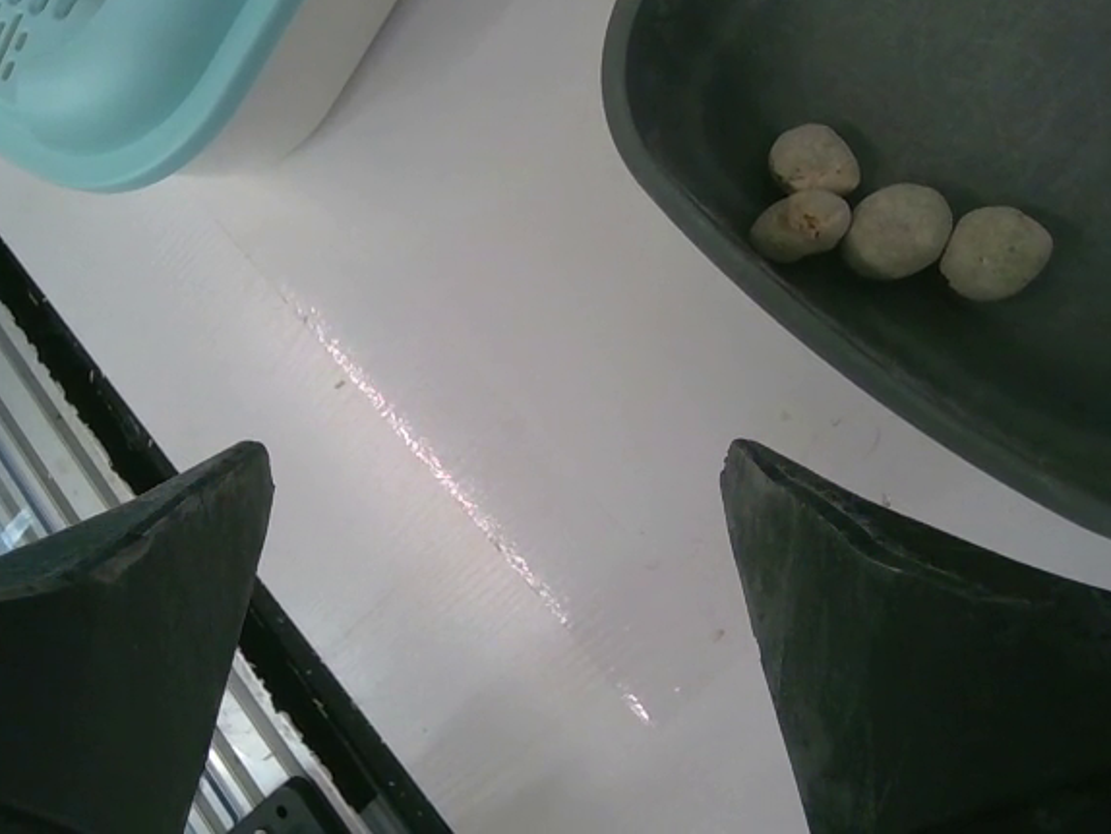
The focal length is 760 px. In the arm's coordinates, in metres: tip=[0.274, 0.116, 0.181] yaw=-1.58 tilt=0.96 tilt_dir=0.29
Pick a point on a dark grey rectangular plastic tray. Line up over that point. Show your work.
Dark grey rectangular plastic tray: at (943, 31)
Where the gripper would land: (655, 412)
Offset right in the picture ≈ 0.104 m
Offset up in the picture ≈ 0.138 m
Picture right, in the arm's axes = (cos(yaw), sin(yaw)) = (cos(-1.58), sin(-1.58)) = (-0.009, -1.000)
Picture up, in the arm's axes = (-sin(yaw), cos(yaw)) = (1.000, -0.009)
Move = offset right * picture right + offset up * picture up = 0.104 * (-0.009, -1.000) + 0.138 * (1.000, -0.009) = (0.137, -0.105) m
New position = tip + move = (0.274, 0.116) + (0.137, -0.105) = (0.411, 0.011) m
Length of the move = sqrt(0.137^2 + (-0.105)^2) = 0.173 m
Lined up before the move (within 0.02 m)? 0.173 >= 0.02, so no
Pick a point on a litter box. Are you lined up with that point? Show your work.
Litter box: at (202, 55)
Where the gripper would land: (655, 412)
Offset right in the picture ≈ -0.138 m
Offset up in the picture ≈ 0.128 m
Picture right, in the arm's axes = (cos(yaw), sin(yaw)) = (cos(-1.58), sin(-1.58)) = (-0.009, -1.000)
Picture up, in the arm's axes = (-sin(yaw), cos(yaw)) = (1.000, -0.009)
Move = offset right * picture right + offset up * picture up = -0.138 * (-0.009, -1.000) + 0.128 * (1.000, -0.009) = (0.129, 0.137) m
New position = tip + move = (0.274, 0.116) + (0.129, 0.137) = (0.403, 0.253) m
Length of the move = sqrt(0.129^2 + 0.137^2) = 0.188 m
Lined up (within 0.02 m)? 0.188 >= 0.02, so no
